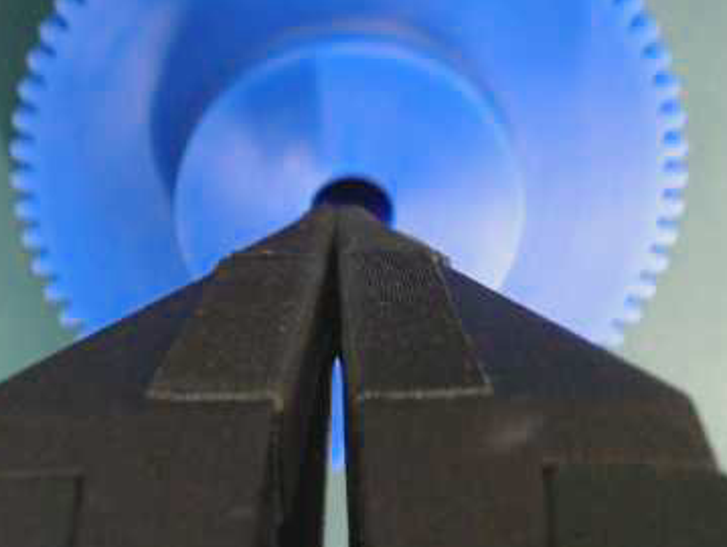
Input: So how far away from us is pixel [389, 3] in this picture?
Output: 18.7 cm.
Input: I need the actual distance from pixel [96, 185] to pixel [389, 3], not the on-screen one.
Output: 5.3 cm.
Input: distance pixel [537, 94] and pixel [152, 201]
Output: 6.1 cm.
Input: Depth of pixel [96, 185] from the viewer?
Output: 19.9 cm.
